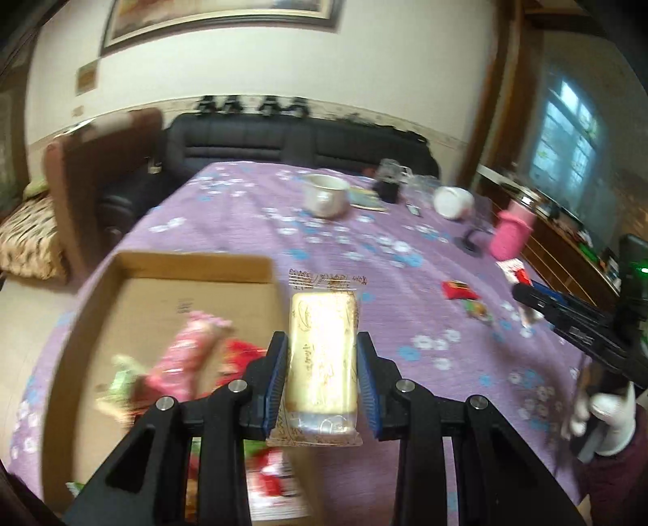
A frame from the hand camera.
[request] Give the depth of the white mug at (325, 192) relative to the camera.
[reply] 41.0 centimetres from the camera.
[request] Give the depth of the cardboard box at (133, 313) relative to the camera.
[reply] 20.8 centimetres from the camera.
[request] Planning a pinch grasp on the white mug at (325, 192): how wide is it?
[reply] Around 7.9 centimetres across.
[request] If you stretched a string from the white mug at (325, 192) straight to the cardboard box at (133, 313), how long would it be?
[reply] approx 33.9 centimetres
